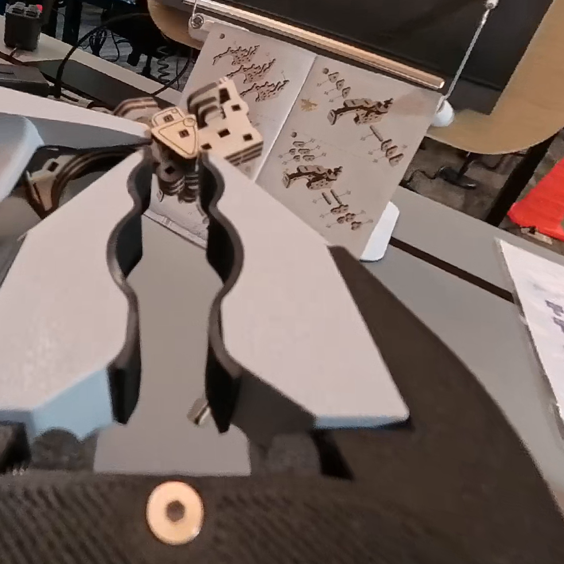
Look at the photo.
(1) Depth comparison between the spot at [135, 37] and the spot at [111, 55]: which is farther?
Solution: The spot at [111, 55] is the more distant one.
(2) Is it the spot at [286, 390] or the spot at [204, 456] that's farther from the camera?
Solution: The farther one is the spot at [204, 456].
(3) Which one is more in the foreground, the spot at [113, 88] or the spot at [85, 47]?
Solution: The closer one is the spot at [113, 88].
(4) what is distance of the spot at [381, 66] to the camera
Give it in inches. Roughly is fine.
Solution: Roughly 13 inches.
(5) How far from the spot at [113, 88] is the spot at [135, 37]? Give it in inches. Roughly is fine.
Solution: roughly 66 inches
